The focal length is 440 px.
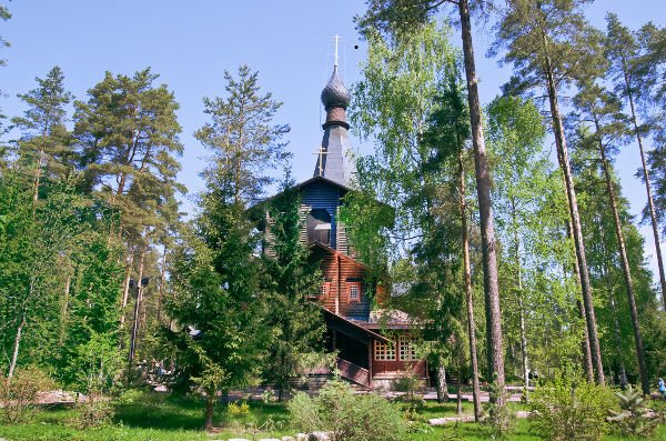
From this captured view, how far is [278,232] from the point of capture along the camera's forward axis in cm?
1681

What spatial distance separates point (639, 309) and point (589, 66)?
1948 cm

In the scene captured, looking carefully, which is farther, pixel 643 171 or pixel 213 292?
pixel 643 171

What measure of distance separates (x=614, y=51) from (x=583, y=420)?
17176mm

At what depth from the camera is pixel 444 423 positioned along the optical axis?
11078 mm

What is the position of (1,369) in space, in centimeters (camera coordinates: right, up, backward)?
(-888, -398, -1182)

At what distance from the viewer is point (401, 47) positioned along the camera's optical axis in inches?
663

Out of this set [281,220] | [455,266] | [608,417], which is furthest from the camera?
[281,220]

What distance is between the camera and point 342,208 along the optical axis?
706 inches

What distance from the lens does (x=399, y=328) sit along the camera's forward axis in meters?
19.2

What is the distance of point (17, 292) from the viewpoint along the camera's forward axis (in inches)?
519

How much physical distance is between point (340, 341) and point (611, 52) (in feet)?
58.9

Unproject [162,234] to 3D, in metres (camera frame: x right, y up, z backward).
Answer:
(-10.11, -0.86, -26.17)

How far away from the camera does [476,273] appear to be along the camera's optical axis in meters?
15.7

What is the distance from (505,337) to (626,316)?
14422mm

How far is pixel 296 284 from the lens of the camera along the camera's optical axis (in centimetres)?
1627

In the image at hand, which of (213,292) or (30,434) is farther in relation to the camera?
(213,292)

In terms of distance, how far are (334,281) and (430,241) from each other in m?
9.49

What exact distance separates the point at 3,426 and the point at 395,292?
37.6 ft

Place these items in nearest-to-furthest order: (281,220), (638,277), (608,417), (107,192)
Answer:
(608,417) < (281,220) < (107,192) < (638,277)

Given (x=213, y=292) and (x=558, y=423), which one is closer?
(x=558, y=423)

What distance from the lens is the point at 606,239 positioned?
27.6 m

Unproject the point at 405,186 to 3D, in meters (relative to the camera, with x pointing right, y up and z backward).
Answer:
(2.58, 1.22, -15.65)
